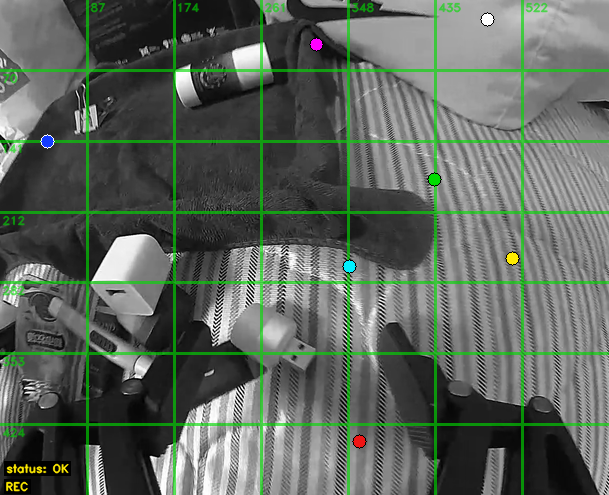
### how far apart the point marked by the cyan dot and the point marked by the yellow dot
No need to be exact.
That's roughly 91 millimeters.

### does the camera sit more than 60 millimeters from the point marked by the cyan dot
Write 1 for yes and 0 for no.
1

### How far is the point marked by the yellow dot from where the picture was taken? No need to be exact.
I'd say 138 millimeters.

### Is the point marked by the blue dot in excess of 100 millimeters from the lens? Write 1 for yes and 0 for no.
1

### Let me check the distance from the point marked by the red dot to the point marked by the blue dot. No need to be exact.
Close to 409 millimeters.

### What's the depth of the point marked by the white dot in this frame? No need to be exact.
Close to 114 millimeters.

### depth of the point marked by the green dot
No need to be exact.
Around 167 millimeters.

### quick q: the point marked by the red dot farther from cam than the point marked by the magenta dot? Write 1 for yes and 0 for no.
0

